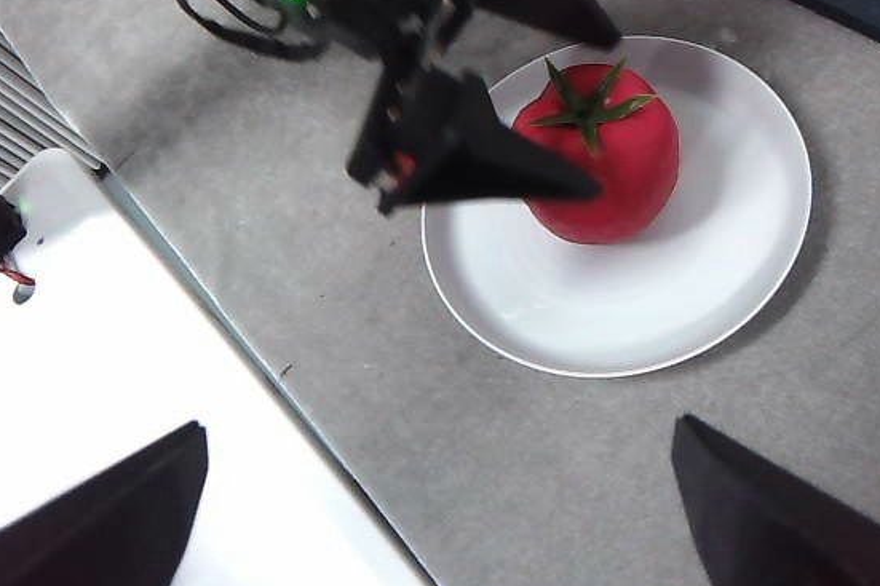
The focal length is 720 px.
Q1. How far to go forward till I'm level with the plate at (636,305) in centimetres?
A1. 20.8

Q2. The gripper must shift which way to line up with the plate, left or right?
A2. right

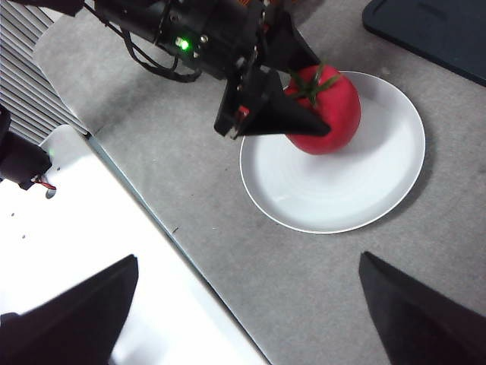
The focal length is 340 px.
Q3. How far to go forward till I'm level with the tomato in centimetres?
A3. 20.2

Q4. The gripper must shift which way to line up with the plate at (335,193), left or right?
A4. right

